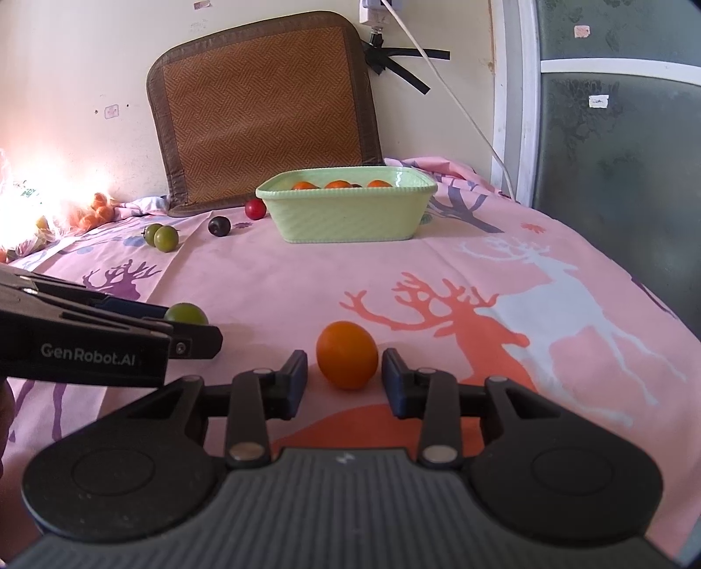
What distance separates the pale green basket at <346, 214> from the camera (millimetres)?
It's roughly 280 mm from the lens.
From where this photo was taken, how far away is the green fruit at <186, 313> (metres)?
Depth: 0.167 m.
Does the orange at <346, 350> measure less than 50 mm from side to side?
yes
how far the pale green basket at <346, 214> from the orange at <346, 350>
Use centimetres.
That's roughly 17.5 cm.
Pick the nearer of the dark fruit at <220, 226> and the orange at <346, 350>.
The orange is closer.
